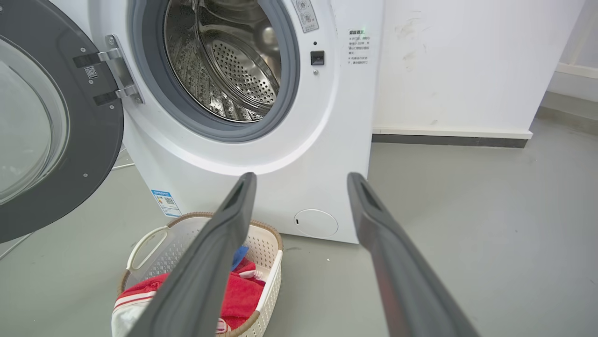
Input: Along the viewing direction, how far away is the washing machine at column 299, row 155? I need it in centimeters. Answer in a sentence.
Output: The depth of the washing machine at column 299, row 155 is 47.7 cm.
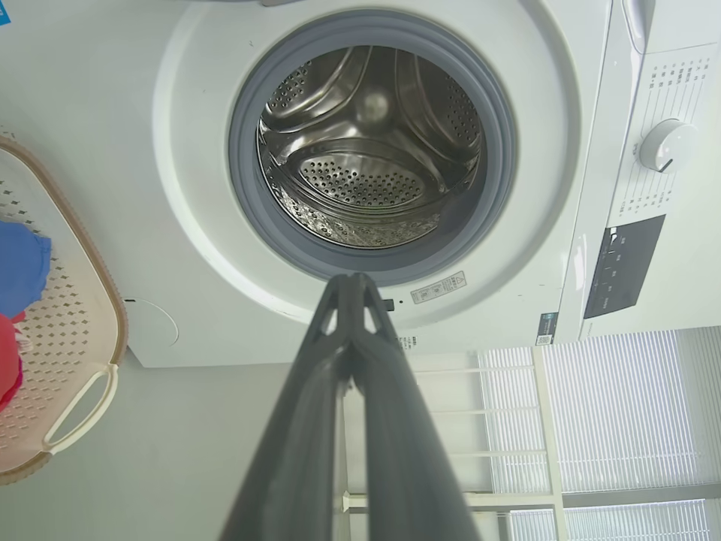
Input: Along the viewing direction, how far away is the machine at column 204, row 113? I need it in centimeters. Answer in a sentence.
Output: The depth of the machine at column 204, row 113 is 41.5 cm.
